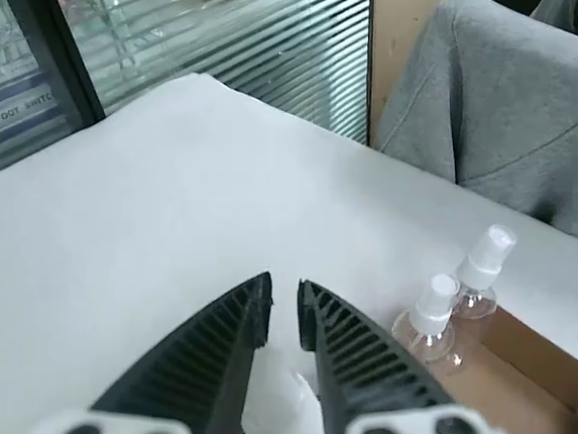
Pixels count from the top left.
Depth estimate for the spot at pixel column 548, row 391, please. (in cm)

34.3 centimeters

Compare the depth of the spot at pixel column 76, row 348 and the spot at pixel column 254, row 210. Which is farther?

the spot at pixel column 254, row 210

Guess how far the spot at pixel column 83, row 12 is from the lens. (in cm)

65.3 centimeters

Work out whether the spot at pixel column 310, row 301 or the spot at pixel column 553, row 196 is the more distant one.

the spot at pixel column 553, row 196

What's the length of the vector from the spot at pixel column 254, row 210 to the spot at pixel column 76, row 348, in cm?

21.6 centimeters

